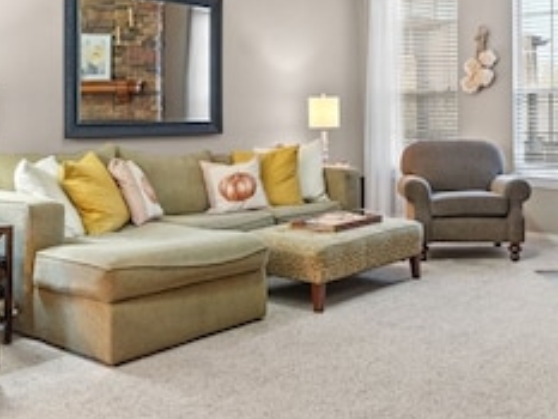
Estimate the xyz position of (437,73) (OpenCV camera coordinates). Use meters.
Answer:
(1.46, -1.27, 6.81)

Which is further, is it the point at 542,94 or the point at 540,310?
the point at 542,94

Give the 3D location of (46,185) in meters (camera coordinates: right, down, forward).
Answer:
(-1.21, -0.14, 4.04)

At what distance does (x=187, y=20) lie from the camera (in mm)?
5566

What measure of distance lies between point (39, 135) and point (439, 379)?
116 inches

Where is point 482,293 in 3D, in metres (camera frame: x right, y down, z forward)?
(1.21, 0.48, 4.54)

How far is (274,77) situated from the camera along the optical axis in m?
6.37

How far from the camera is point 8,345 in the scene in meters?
3.79

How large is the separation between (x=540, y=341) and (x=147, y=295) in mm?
1838

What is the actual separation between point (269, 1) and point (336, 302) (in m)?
2.92

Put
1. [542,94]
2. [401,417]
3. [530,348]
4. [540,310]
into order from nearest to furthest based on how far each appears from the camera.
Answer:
[401,417] → [530,348] → [540,310] → [542,94]

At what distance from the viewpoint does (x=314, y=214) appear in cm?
535

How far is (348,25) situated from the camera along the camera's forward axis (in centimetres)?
704

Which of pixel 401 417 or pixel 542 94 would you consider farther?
pixel 542 94

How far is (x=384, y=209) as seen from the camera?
7212 mm

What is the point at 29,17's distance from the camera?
4.62 m

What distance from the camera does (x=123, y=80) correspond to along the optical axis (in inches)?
205

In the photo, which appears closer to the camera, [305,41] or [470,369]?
[470,369]

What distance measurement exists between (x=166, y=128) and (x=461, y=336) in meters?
2.74

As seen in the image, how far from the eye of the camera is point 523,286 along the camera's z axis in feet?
15.4

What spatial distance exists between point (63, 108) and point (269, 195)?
1.53 metres

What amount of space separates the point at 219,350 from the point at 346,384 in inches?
28.2

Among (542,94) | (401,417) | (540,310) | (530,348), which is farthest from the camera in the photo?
(542,94)
